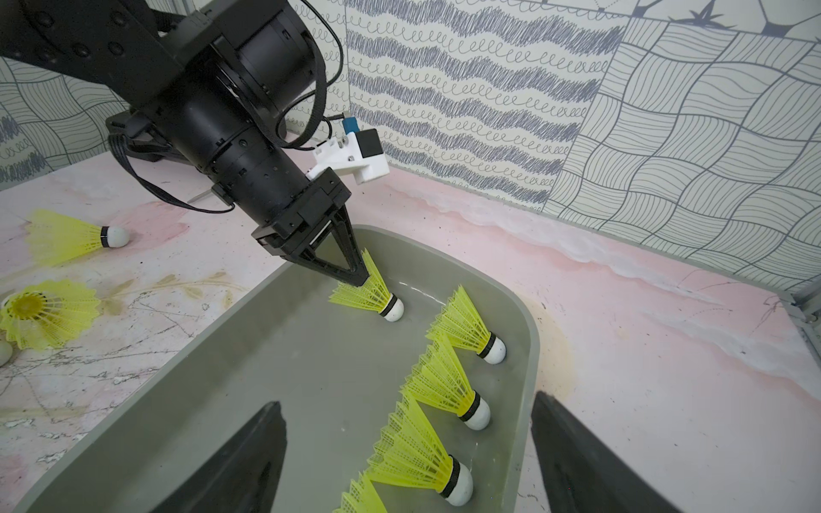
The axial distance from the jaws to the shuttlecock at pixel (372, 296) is 20 cm.
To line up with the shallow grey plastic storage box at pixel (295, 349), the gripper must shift left.
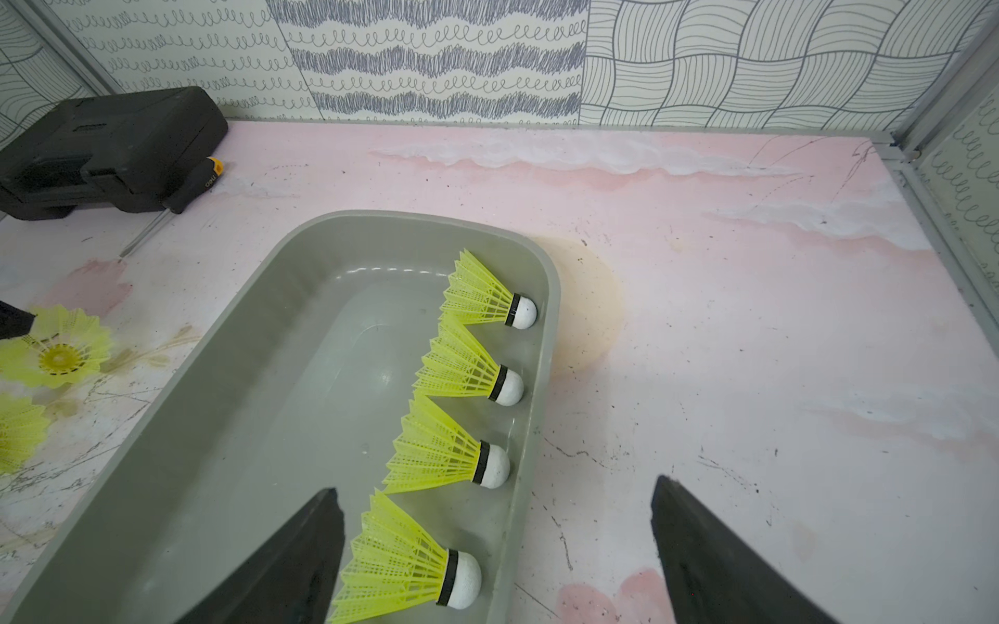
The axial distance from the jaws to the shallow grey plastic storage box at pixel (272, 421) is 15 cm.
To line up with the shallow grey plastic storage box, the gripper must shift left.
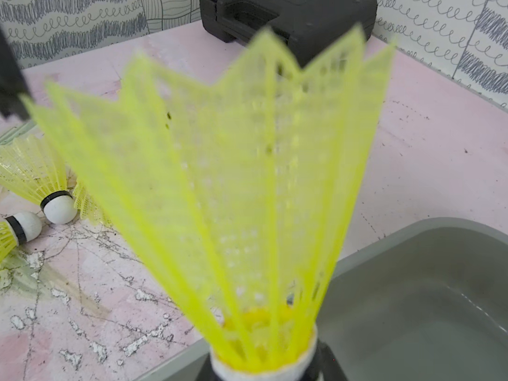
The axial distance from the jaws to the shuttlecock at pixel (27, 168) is 20 cm.
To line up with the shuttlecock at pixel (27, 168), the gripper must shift left.
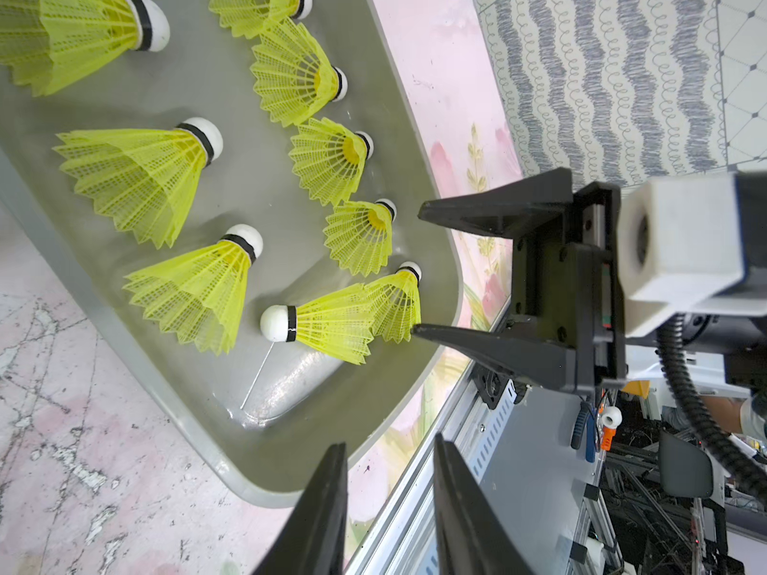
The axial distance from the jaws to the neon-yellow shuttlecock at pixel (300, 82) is 24 cm.
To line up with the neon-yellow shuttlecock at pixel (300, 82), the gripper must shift left.
